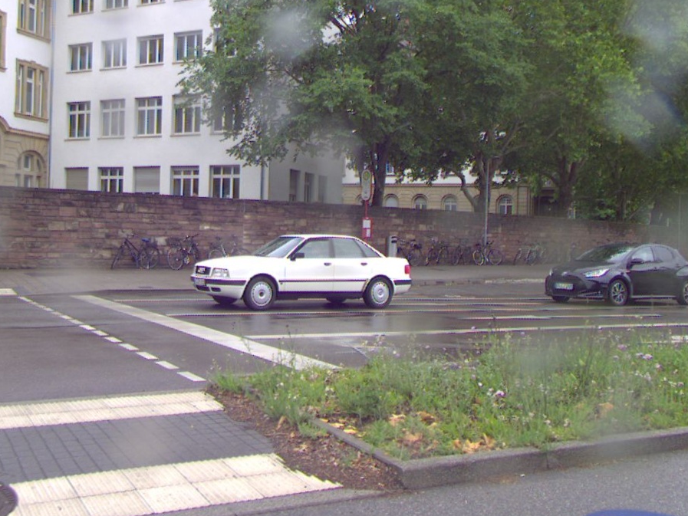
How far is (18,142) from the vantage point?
3816 centimetres

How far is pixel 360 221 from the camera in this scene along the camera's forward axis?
28.9 m

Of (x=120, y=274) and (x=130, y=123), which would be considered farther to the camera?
(x=130, y=123)

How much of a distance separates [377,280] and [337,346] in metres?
1.60

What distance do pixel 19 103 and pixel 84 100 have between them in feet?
18.1

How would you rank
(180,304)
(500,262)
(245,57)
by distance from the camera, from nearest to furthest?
(180,304)
(245,57)
(500,262)

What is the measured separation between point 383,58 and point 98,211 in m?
10.4

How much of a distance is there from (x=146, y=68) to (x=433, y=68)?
16.8 meters

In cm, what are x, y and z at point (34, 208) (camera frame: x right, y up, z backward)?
(-882, 131, -2048)

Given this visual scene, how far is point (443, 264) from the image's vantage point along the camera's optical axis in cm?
2856

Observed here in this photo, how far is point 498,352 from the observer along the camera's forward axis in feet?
22.8

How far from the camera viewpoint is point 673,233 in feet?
202

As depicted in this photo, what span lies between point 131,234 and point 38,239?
2960 millimetres

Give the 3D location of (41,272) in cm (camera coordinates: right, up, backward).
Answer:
(-750, -38, -1791)

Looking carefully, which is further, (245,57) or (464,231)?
(464,231)

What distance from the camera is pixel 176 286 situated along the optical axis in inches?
686

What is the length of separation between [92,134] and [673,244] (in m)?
44.6

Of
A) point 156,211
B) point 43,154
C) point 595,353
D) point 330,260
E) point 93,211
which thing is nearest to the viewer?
point 595,353

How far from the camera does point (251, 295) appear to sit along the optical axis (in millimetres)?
13598

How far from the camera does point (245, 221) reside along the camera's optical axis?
25520 millimetres

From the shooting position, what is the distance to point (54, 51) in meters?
39.6

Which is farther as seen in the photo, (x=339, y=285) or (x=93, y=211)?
(x=93, y=211)

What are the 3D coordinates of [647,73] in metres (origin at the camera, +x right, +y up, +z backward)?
(12.96, 7.77, -34.97)
